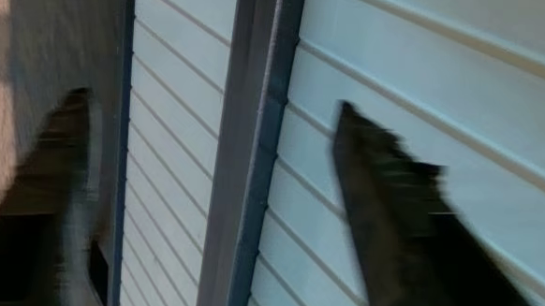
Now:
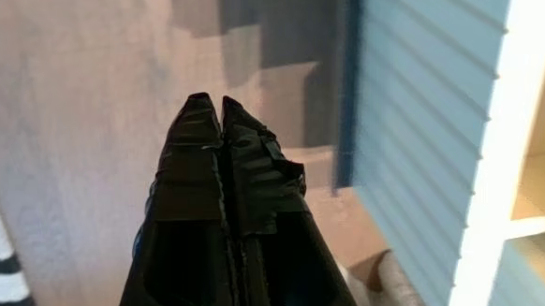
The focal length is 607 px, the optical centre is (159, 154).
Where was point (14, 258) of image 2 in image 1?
out of view
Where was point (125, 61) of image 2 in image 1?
out of view
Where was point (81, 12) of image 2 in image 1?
out of view
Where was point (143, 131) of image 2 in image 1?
out of view
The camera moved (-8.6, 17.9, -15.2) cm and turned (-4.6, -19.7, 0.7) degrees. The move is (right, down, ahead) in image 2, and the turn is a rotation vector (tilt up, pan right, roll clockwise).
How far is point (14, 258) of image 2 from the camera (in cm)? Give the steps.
Same point in image 1: out of view, so can't triangulate
Estimated depth ≈ 81.1 cm
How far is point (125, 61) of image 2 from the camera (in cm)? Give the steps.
Same point in image 1: out of view, so can't triangulate
Estimated depth ≈ 68.7 cm
